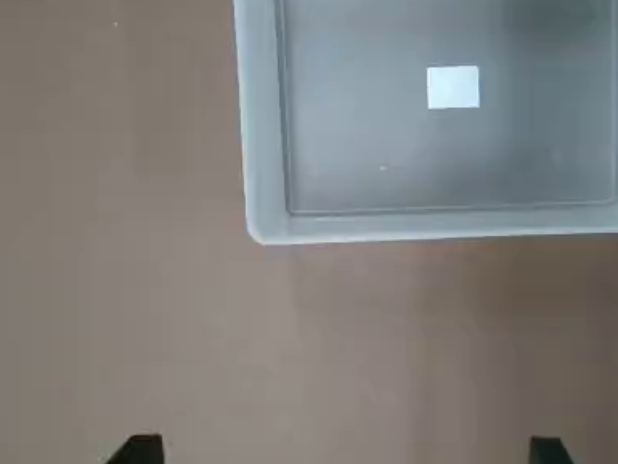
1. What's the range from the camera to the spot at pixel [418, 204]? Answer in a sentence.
Along the camera's viewing axis, the spot at pixel [418, 204] is 55.9cm out.
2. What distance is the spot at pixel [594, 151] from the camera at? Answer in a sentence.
The spot at pixel [594, 151] has a depth from the camera of 53.3cm.
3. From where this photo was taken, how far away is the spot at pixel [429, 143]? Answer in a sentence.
The estimated depth of the spot at pixel [429, 143] from the camera is 55.3cm.
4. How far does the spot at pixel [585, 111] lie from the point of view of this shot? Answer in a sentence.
The camera is separated from the spot at pixel [585, 111] by 53.1cm.
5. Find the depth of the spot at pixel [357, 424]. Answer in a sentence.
Seen from the camera, the spot at pixel [357, 424] lies at a depth of 58.6cm.
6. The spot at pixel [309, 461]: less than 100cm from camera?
yes
